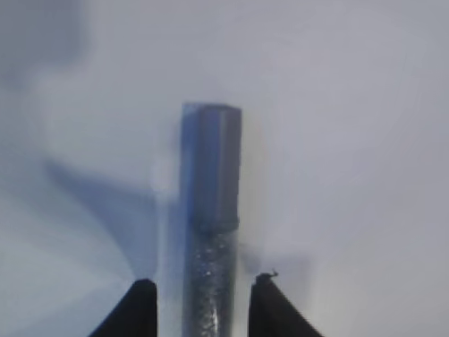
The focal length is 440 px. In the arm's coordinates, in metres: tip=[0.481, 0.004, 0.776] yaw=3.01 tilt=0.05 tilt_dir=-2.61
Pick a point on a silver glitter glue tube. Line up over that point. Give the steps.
Silver glitter glue tube: at (212, 219)
Spot straight below the gripper: (203, 299)
Error right in the picture ≈ 0.003 m
Error up in the picture ≈ 0.026 m
Picture right, in the arm's axes = (cos(yaw), sin(yaw)) = (cos(3.01), sin(3.01)) = (-0.991, 0.131)
Picture up, in the arm's axes = (-sin(yaw), cos(yaw)) = (-0.131, -0.991)
Move = error right × picture right + error up × picture up = 0.003 × (-0.991, 0.131) + 0.026 × (-0.131, -0.991) = (-0.006, -0.025) m
Target = tip + move = (0.481, 0.004) + (-0.006, -0.025) = (0.475, -0.021) m
Length of the move = √((-0.006)² + (-0.025)²) = 0.026 m
Lined up before moving (within 0.02 m)? 0.026 ≥ 0.02, so no
